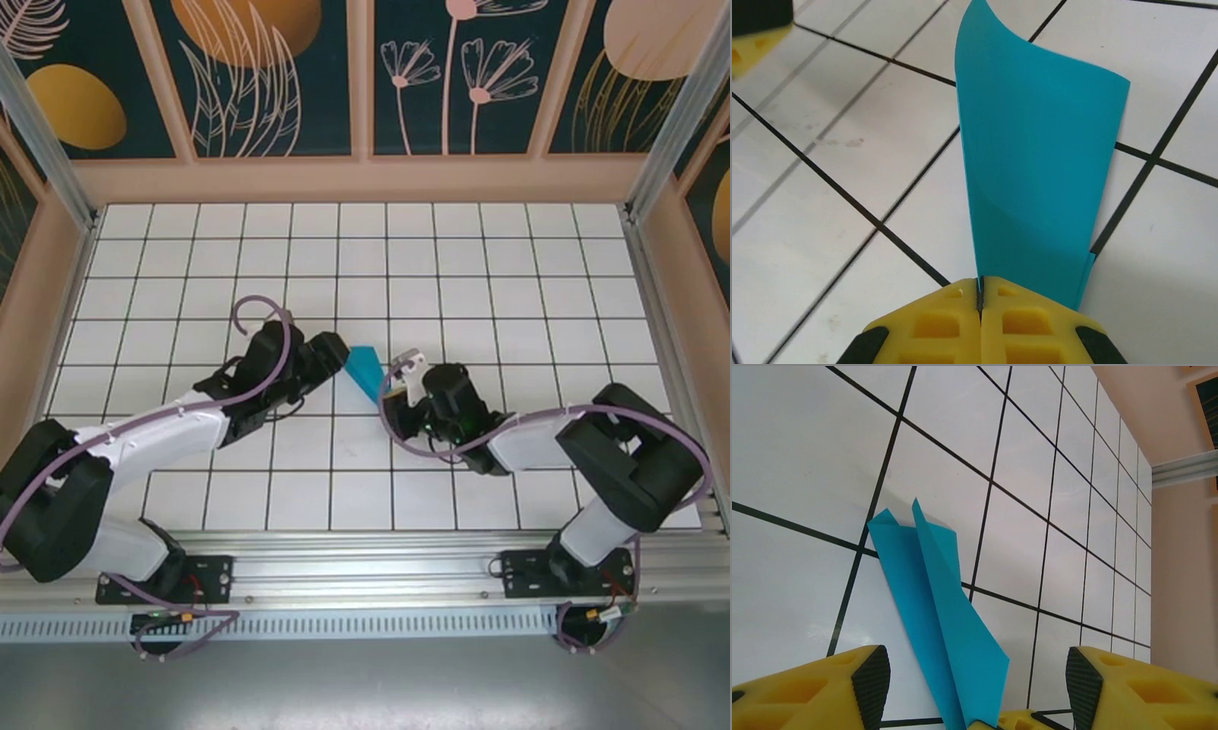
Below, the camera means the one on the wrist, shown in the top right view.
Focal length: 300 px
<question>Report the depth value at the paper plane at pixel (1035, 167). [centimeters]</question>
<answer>Around 14.5 centimeters.</answer>
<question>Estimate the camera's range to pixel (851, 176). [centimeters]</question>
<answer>Around 19.2 centimeters.</answer>
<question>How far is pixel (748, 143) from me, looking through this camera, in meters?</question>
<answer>Around 0.251 meters.</answer>
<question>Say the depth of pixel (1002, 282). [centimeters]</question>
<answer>Around 8.5 centimeters.</answer>
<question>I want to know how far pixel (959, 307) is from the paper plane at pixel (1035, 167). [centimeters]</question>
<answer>Around 9.0 centimeters.</answer>
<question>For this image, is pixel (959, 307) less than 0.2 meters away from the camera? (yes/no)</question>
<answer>Yes.</answer>
